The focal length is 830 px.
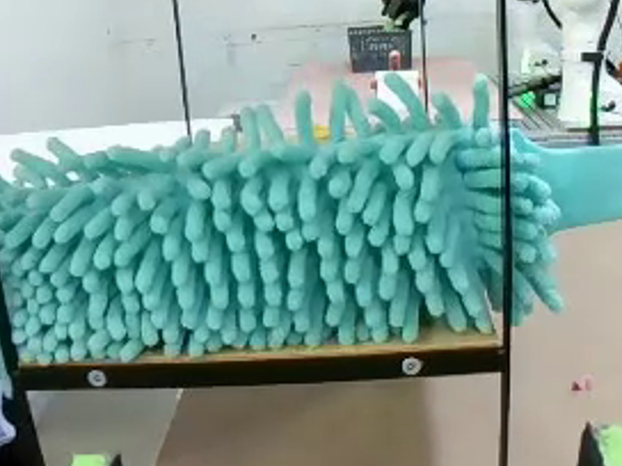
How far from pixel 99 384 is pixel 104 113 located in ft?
10.262

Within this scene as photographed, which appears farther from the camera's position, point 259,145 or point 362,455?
point 362,455

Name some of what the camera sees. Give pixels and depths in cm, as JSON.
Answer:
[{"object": "blue-green duster", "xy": [241, 234], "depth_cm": 31.5}]

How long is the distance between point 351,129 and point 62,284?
0.429 ft

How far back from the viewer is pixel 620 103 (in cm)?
196.4

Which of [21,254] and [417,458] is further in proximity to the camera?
[417,458]

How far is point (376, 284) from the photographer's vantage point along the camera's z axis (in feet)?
1.043

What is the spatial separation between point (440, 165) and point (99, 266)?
13.7 centimetres

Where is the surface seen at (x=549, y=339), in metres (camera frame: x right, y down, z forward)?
(0.197, 0.088, 0.660)

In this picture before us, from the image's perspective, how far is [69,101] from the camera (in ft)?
9.564

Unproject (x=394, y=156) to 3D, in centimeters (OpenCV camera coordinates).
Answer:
(3.1, -2.8, 30.2)

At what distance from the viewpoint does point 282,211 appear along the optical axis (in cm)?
31.1

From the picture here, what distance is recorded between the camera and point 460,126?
1.023 ft

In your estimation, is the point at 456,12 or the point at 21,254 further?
the point at 456,12

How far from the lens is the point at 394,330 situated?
1.065 ft

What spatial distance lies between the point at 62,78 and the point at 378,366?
2771 mm

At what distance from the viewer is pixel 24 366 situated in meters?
0.332

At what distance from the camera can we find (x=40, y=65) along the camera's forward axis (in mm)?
2670
